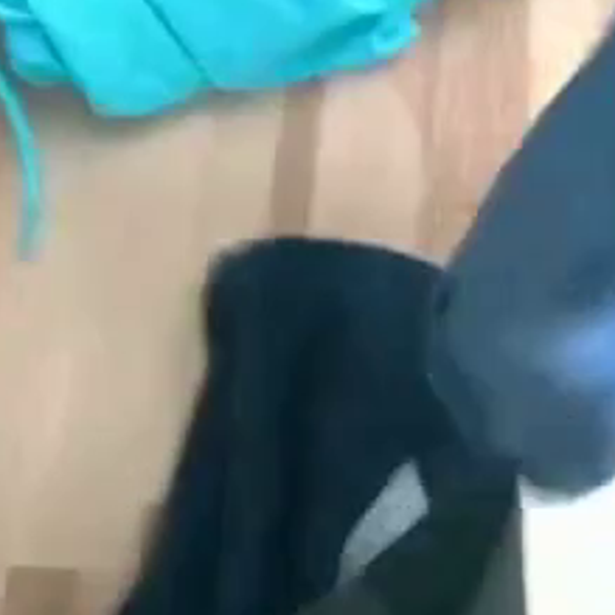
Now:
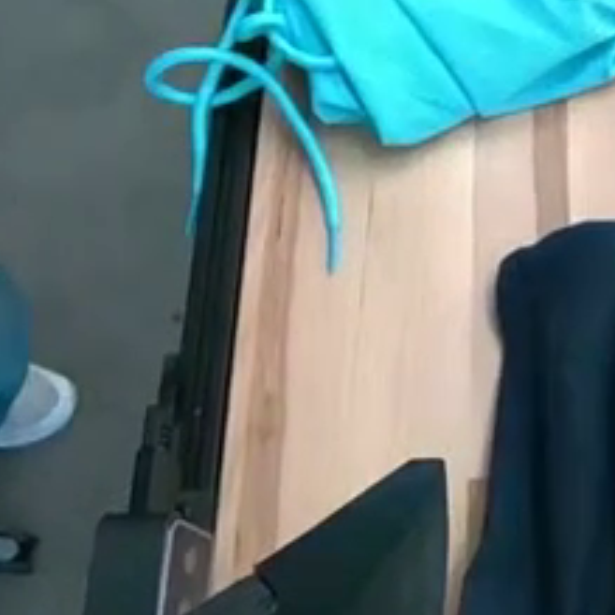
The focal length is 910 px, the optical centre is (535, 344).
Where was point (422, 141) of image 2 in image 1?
[147, 115]
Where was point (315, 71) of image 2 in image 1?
[10, 25]
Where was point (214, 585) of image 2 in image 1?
out of view
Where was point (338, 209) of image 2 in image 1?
[39, 186]
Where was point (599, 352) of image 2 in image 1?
[278, 386]
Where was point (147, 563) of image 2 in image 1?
out of view
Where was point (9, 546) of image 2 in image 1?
out of view
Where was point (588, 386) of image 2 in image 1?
[261, 423]
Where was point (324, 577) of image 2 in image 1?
on the gripper
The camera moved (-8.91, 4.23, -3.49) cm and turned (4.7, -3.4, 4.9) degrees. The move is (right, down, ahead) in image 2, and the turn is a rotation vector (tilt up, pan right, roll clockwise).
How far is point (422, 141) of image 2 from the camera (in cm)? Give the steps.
Same point in image 1: (147, 115)
Lens distortion: small
With the camera's turn undone = (147, 115) rotated by (-4.7, 3.4, -4.9) degrees = (200, 227)
Parallax in x = 200 - 422 = -222 px
Pixels from centre = 200 - 535 = -335 px
Depth = (focal length * move right - pixels from centre * move ahead) / parallax = (910 * (-8.91) - (-335) * (-3.49)) / (-222) = (-8108.1 - 1169.15) / (-222) = -9277.25 / (-222) = 41.8 cm
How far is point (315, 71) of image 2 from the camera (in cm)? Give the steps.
Same point in image 1: (10, 25)
Lens distortion: too large to triangulate
Depth: about 38.9 cm
